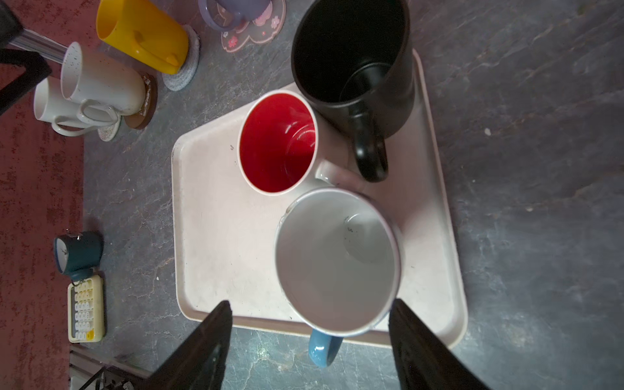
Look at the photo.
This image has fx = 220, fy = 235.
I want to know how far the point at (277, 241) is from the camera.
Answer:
Around 15.0 cm.
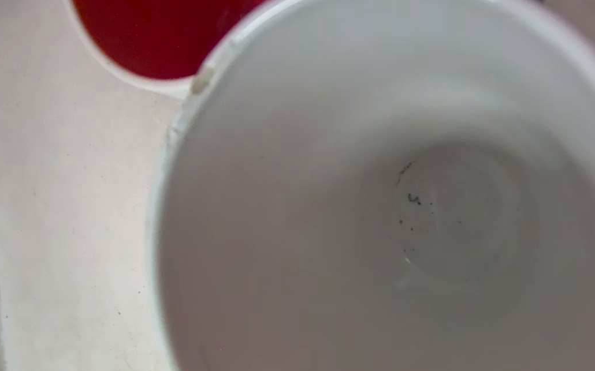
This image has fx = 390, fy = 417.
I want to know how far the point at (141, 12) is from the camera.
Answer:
Around 14.0 cm.
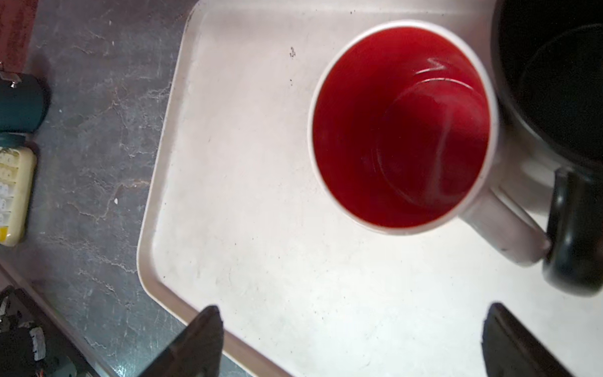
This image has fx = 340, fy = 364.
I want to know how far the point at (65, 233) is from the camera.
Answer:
Around 48.0 cm.
